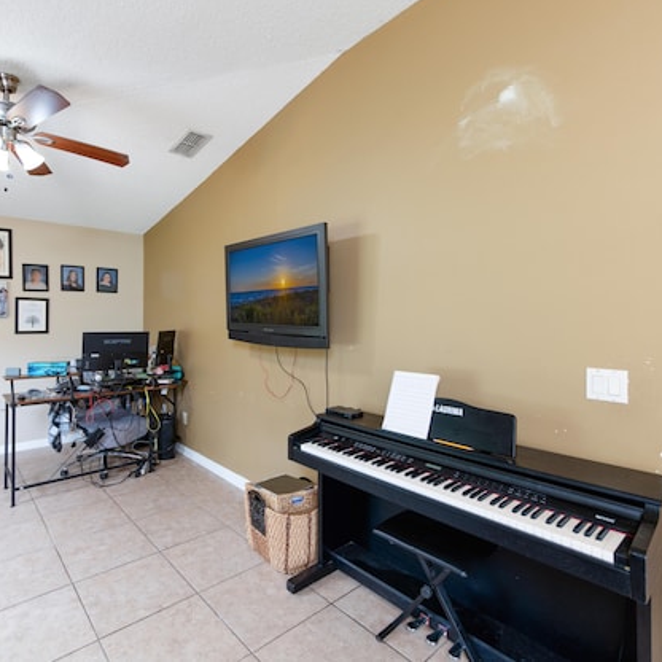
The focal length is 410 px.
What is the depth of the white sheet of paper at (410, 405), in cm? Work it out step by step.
Opposite edges: (418, 372), (405, 435)
Actual size ~ 29.7 cm
Apparent size = sqrt((418 - 405)**2 + (435 - 372)**2) = 64 px
Depth = focal length * actual size / apparent size = 410 * 29.7 / 64 = 190.3 cm
